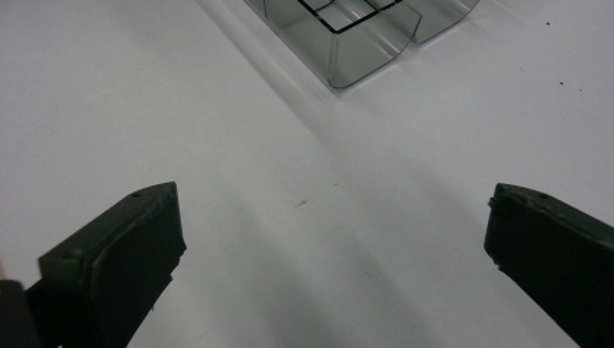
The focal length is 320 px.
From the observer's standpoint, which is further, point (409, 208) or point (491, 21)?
point (491, 21)

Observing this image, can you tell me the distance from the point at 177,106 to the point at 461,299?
16.7 centimetres

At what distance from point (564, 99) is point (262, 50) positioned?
17.5 cm

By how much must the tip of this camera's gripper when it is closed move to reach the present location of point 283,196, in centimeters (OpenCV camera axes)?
(-2.0, 0.4, 3.8)

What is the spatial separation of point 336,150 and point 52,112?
15.5cm

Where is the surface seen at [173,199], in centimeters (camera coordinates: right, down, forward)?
(-3.4, 0.7, 8.1)

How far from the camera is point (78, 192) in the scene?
15.0 centimetres

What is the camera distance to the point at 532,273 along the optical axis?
0.251 feet

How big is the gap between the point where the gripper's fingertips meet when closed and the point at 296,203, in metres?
0.040

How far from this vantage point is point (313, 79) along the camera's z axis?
181mm

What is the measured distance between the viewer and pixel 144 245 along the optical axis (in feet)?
0.227

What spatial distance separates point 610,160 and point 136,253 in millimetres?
213

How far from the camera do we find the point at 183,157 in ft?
0.522

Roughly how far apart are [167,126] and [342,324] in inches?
5.09

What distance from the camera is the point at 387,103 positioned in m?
0.174

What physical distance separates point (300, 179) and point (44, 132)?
0.453 ft

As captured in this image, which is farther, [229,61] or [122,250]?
[229,61]

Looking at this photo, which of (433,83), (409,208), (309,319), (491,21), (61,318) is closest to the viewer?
(61,318)

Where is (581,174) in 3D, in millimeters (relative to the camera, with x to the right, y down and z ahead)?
(137, 1, 156)

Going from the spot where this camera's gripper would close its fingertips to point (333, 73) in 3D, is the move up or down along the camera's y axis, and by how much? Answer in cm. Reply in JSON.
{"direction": "up", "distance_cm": 5.7}

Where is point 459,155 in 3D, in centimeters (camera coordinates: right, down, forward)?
(7.8, -0.9, 16.0)

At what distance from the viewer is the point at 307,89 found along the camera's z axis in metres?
0.178

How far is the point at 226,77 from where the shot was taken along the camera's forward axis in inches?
7.14

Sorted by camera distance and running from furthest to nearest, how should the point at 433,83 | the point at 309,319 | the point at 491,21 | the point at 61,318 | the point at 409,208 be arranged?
the point at 491,21
the point at 433,83
the point at 409,208
the point at 309,319
the point at 61,318

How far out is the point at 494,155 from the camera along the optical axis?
0.160 metres

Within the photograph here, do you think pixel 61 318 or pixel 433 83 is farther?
pixel 433 83

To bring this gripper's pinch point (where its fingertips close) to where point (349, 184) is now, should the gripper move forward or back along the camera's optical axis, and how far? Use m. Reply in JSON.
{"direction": "forward", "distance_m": 0.041}
